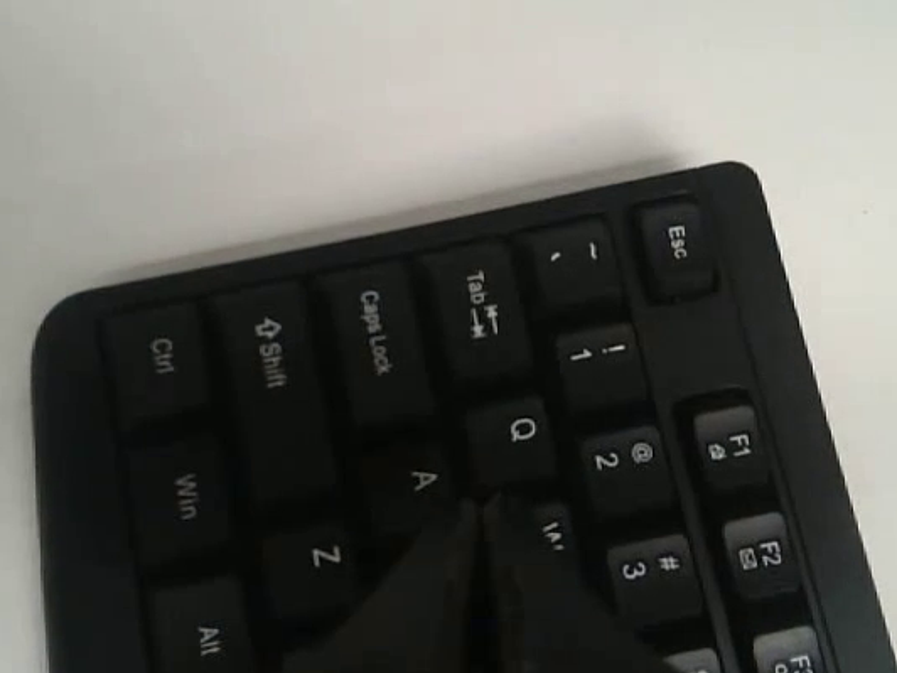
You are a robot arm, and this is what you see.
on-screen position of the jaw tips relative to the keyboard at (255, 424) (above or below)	below
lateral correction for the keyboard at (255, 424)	left
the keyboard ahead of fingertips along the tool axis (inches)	1.2
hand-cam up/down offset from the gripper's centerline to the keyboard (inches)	0.6 up
